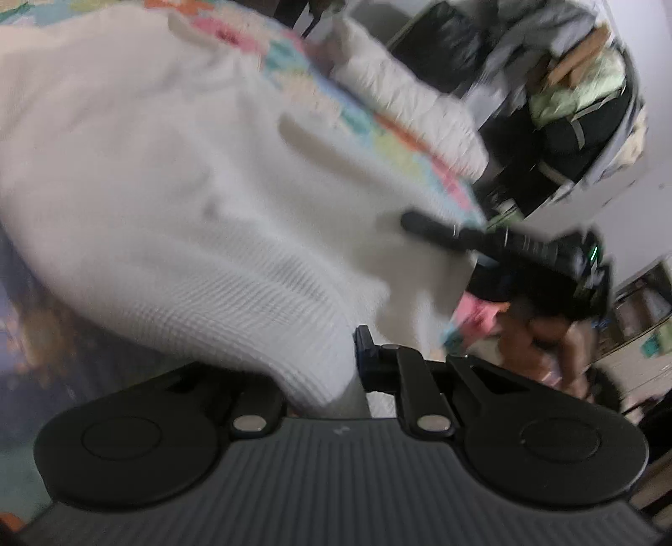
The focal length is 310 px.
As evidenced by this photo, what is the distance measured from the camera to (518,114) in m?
1.14

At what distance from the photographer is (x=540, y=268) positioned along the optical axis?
0.639 ft

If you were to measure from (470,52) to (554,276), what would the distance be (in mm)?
1144

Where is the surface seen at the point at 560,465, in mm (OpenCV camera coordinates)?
(45, 40, 42)

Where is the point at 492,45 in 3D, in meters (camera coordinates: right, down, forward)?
(0.612, -0.879, 0.917)

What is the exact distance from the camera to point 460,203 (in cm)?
67.8

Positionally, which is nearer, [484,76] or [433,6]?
[433,6]

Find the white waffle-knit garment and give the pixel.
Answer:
(177,177)

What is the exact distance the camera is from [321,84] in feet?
1.71

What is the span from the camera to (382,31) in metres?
1.07

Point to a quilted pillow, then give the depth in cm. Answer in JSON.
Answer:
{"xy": [412, 105], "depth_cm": 62.7}

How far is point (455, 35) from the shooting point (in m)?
0.86

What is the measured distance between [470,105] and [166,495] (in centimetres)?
143.8

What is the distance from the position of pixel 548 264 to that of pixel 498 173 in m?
1.61

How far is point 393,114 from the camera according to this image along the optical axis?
60.4cm

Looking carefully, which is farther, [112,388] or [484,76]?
[484,76]

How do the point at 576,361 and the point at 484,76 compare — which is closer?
the point at 576,361

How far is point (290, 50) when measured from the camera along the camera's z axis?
1.719ft

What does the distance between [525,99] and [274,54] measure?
114.7 centimetres
